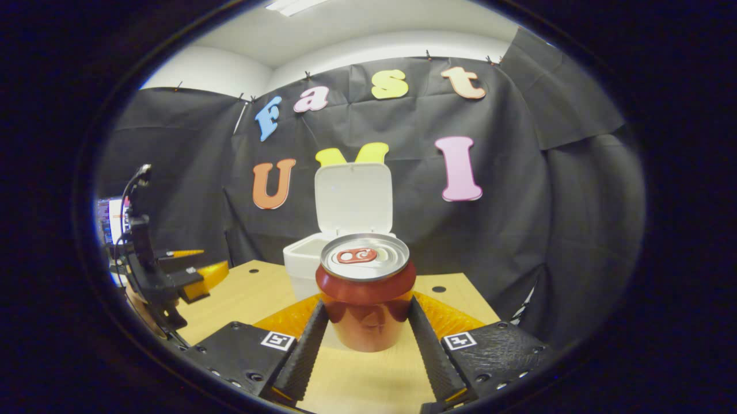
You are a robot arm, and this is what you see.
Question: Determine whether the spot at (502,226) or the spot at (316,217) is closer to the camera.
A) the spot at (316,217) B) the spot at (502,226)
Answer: B)

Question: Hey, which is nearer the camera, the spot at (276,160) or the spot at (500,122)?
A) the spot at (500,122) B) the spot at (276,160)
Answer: A)

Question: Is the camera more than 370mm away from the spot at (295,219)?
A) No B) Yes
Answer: B)

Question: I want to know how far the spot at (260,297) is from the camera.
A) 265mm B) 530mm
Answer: B)

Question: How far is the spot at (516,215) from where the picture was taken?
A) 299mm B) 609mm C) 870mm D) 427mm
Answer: B)

